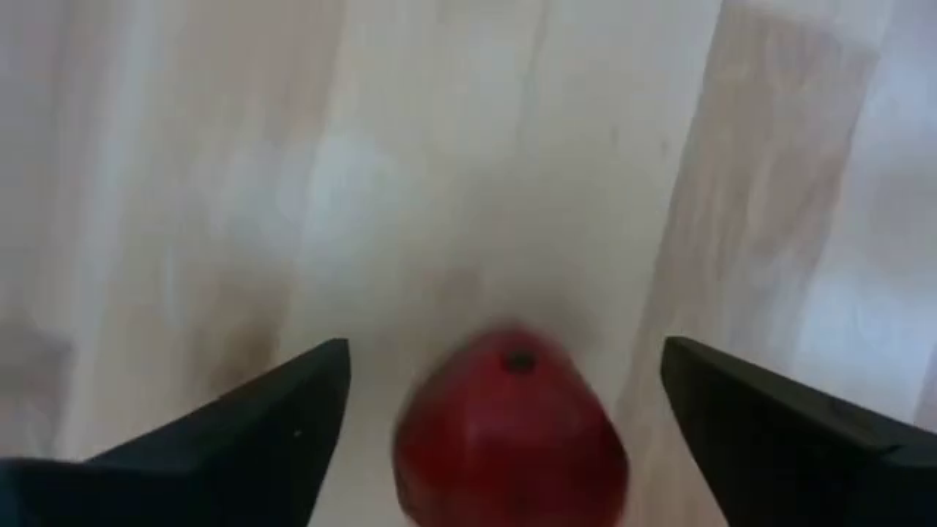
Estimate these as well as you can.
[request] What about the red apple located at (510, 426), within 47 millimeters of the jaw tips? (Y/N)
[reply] Y.
